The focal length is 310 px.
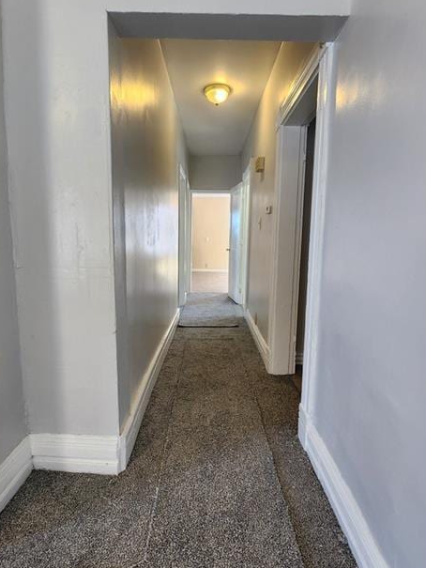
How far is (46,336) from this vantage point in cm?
135

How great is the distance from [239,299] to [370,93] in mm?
4015

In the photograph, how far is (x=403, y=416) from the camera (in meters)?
0.88

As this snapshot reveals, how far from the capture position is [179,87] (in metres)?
3.01

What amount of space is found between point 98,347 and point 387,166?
127 centimetres

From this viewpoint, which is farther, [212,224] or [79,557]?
[212,224]

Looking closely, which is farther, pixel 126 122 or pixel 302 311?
pixel 302 311

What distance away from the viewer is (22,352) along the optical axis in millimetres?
1348

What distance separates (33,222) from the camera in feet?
4.13

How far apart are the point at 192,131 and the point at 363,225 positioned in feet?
12.7

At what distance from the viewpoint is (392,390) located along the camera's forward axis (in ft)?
3.06

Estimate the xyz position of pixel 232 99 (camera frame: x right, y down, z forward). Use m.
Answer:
(0.19, -1.94, 3.24)

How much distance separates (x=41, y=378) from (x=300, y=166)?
2.04 metres

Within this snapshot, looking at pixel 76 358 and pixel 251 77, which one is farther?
pixel 251 77

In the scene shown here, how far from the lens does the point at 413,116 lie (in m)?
0.83

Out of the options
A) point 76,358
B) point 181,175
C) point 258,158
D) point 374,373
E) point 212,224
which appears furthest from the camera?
point 212,224

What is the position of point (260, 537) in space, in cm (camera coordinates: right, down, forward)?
(17, 90, 115)

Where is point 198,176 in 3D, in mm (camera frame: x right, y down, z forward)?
(-279, -1955, 5604)

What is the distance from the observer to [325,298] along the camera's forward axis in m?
1.44

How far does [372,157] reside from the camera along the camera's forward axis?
1.04 metres

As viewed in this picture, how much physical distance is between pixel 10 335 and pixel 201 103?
314 centimetres

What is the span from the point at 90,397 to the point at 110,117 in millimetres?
1196

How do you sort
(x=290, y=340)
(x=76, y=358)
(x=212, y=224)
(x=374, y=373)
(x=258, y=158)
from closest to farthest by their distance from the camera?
1. (x=374, y=373)
2. (x=76, y=358)
3. (x=290, y=340)
4. (x=258, y=158)
5. (x=212, y=224)
